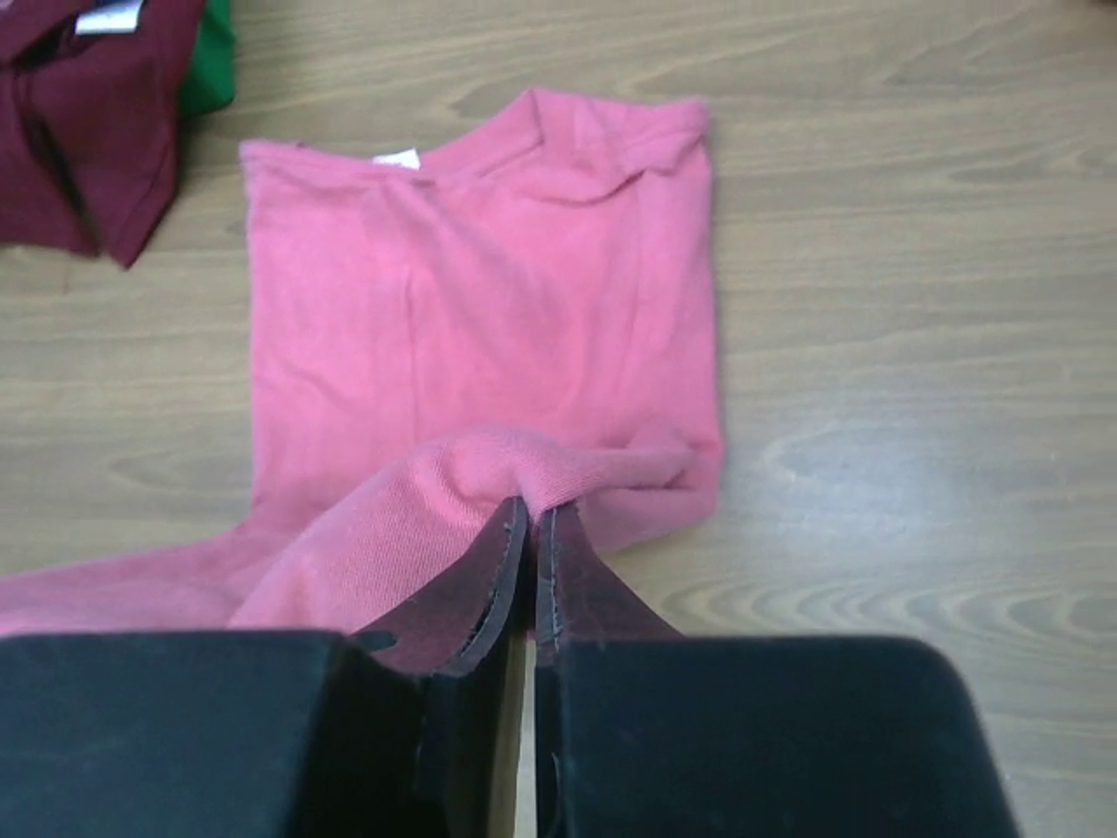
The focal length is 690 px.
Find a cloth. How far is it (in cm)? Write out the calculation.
Pixel: (88, 100)
Opposite edges: (102, 35), (102, 247)
Span in pixels = 247 − 35 = 212 px
True span ≈ 12.3 cm
Depth = focal length × true span ÷ span in pixels = 690 × 12.3 ÷ 212 = 40.0 cm
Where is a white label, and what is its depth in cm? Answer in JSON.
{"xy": [114, 25], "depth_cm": 36.8}
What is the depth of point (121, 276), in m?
0.429
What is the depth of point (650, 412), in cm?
33.4
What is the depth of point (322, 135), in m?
0.422
